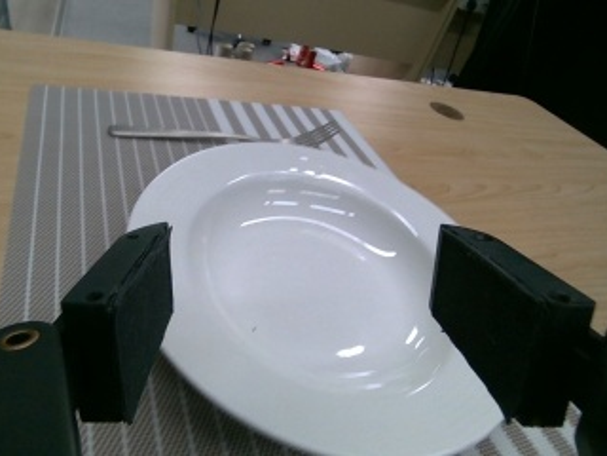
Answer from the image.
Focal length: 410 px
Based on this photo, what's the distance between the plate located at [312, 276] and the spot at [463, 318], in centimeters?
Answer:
16.3 centimeters
